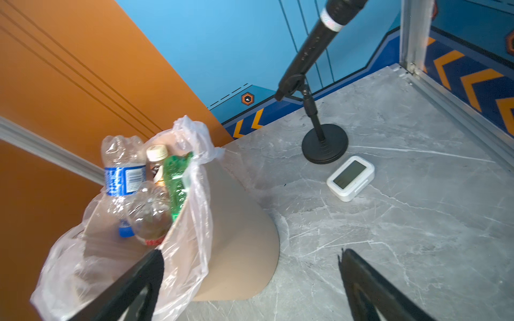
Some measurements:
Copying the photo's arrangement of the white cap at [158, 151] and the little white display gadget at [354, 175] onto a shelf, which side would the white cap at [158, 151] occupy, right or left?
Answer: left
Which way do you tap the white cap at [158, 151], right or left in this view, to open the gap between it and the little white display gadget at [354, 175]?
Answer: left
